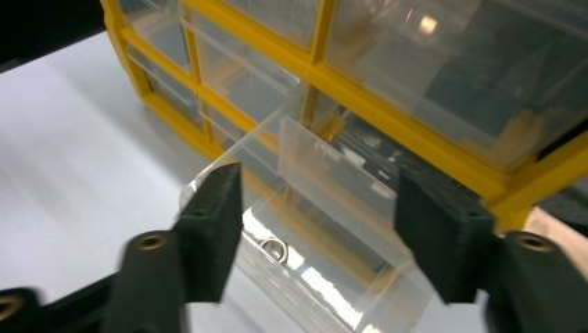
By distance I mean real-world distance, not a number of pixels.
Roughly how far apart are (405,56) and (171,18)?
0.20 m

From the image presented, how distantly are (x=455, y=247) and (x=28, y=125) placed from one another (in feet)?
1.63

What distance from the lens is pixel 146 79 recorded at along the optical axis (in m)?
0.39

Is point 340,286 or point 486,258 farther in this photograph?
point 340,286

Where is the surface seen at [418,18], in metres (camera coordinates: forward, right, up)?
(0.129, 0.054, 0.063)

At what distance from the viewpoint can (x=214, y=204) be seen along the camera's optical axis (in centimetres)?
7.9

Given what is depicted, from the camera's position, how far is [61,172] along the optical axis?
1.161 feet

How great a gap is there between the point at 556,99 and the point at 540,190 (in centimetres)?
3.7

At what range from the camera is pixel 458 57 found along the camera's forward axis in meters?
0.13

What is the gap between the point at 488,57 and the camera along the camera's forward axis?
4.72 inches

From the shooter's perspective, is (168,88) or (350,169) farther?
(168,88)

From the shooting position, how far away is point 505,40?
4.45 inches

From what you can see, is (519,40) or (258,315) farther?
(258,315)

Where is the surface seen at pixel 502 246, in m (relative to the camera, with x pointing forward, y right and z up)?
(0.065, 0.046, -0.017)

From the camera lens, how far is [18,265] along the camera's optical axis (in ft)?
0.97

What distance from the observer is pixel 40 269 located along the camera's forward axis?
296 mm
